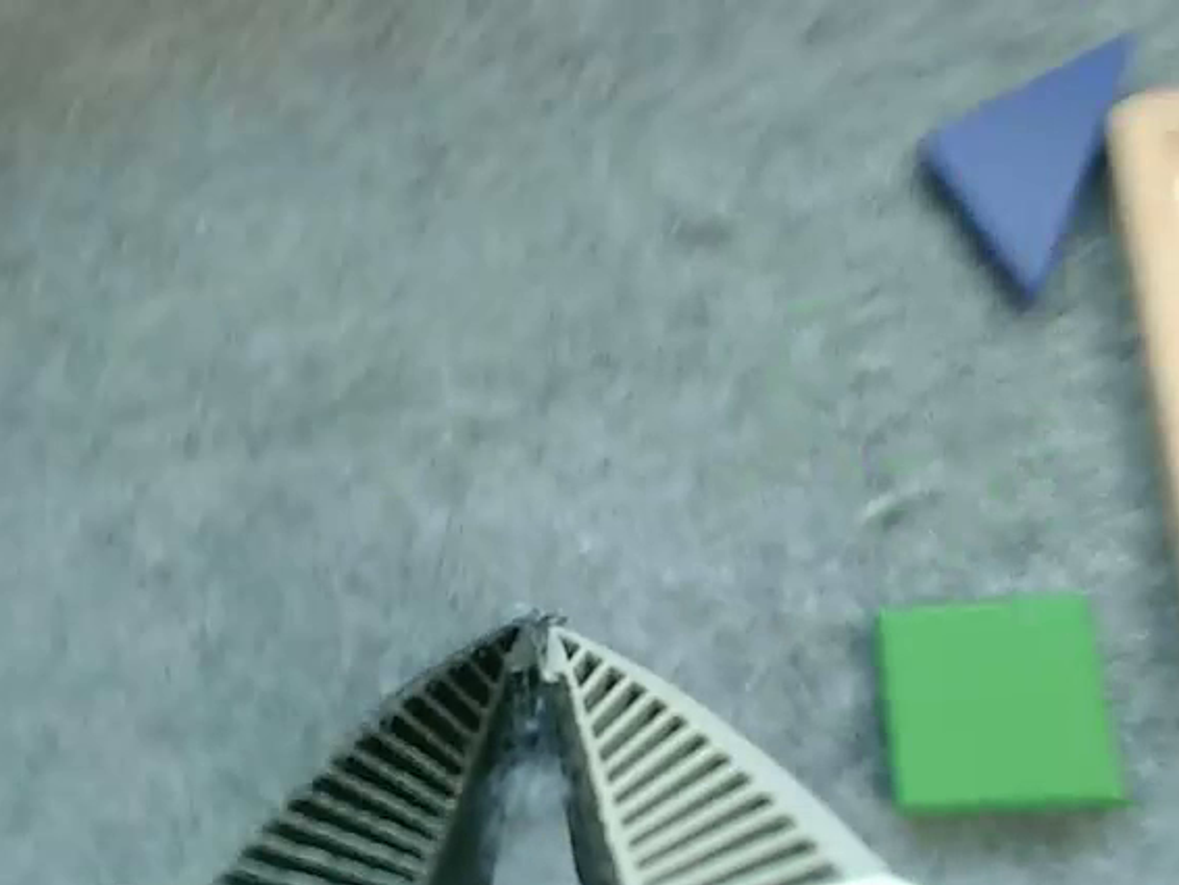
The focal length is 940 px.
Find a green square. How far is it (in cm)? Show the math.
Pixel: (992, 686)
Opposite edges: (991, 602), (1008, 808)
Apparent size = √((1008 - 991)² + (808 - 602)²) = 207 px
Physical size ≈ 3.5 cm
Depth = focal length · physical size / apparent size = 940 · 3.5 / 207 = 15.9 cm
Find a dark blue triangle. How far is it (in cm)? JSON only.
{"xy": [1017, 157], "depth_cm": 19.7}
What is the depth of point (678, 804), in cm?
8.9
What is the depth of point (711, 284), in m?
0.220
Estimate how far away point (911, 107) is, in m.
0.220
